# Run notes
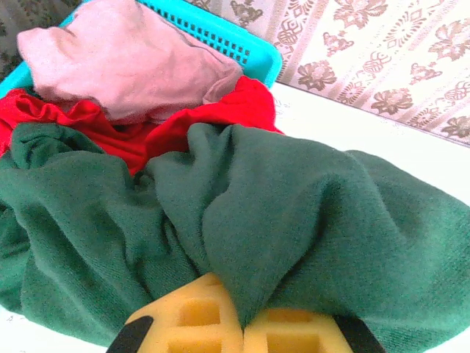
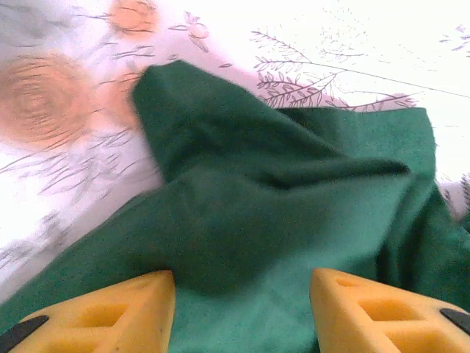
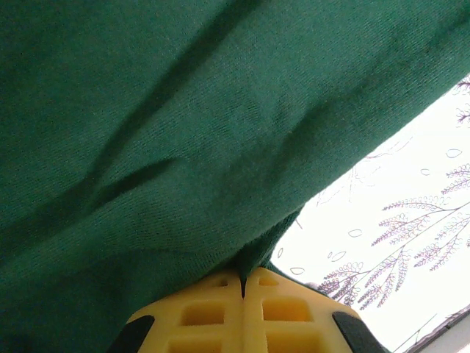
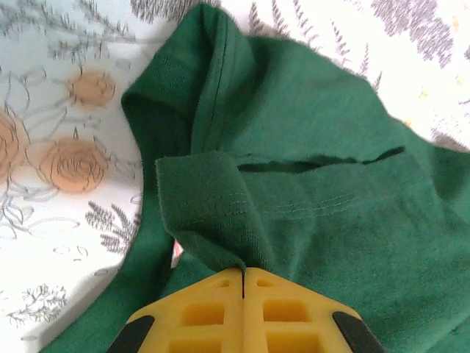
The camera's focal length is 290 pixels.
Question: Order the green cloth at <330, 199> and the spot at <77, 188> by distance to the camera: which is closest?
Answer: spot at <77, 188>

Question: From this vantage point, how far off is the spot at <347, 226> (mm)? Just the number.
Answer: 197

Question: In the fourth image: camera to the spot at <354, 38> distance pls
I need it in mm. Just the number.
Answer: 223

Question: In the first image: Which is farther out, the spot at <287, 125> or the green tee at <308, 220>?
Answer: spot at <287, 125>

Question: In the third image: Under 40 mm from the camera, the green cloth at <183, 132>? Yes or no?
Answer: No

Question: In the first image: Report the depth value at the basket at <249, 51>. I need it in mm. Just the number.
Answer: 394

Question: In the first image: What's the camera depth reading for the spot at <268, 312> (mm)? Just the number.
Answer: 67

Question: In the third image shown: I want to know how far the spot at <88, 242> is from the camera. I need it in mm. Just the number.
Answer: 78

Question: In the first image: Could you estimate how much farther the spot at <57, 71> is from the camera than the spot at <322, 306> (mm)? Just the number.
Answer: 240

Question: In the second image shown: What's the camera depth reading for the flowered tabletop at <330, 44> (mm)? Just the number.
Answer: 157

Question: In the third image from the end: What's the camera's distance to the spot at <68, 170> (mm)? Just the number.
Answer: 119

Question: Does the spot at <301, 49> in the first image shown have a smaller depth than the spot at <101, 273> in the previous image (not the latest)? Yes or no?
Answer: No

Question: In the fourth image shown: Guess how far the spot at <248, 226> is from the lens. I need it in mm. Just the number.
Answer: 99

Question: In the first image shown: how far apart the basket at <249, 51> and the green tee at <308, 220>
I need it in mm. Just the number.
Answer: 372

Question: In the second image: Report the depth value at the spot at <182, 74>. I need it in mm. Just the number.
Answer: 131

